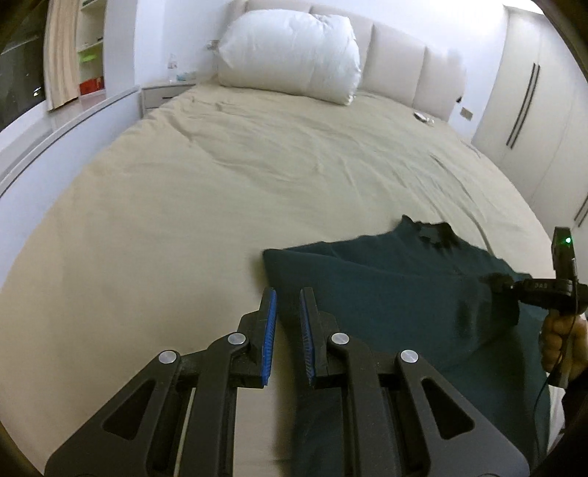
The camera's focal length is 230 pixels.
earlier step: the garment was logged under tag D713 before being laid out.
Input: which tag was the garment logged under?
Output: it was logged under tag D713.
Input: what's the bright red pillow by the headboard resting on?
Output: the bed, but the pillow is white
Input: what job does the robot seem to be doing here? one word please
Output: folding
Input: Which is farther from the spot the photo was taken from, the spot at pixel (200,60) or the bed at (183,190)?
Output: spot at pixel (200,60)
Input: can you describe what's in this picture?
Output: black gripper fingers are over a bed with a dark long-sleeved top laid on it, and another gripper is reaching in from the right.
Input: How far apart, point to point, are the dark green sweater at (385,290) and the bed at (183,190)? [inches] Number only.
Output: 11.5
